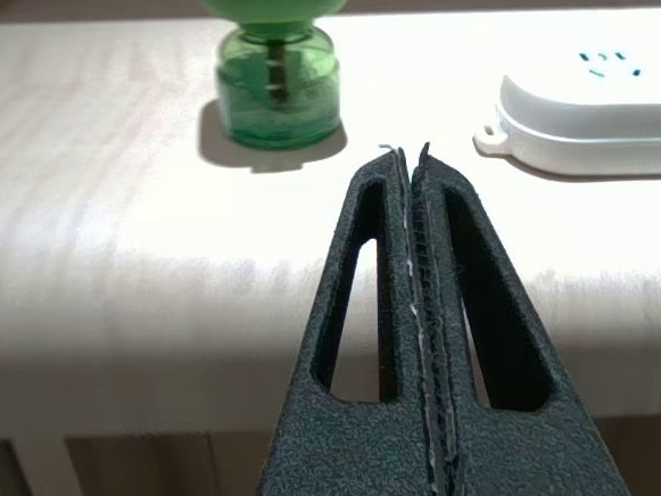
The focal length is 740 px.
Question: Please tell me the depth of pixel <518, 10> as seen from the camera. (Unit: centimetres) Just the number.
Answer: 38.5

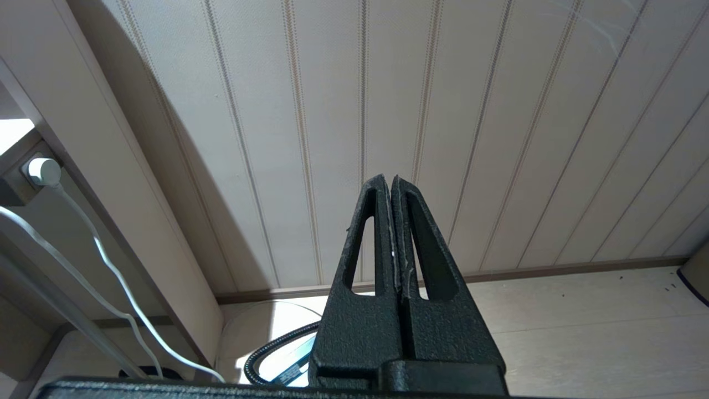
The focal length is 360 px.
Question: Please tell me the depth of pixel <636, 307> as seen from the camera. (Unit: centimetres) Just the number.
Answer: 101.0

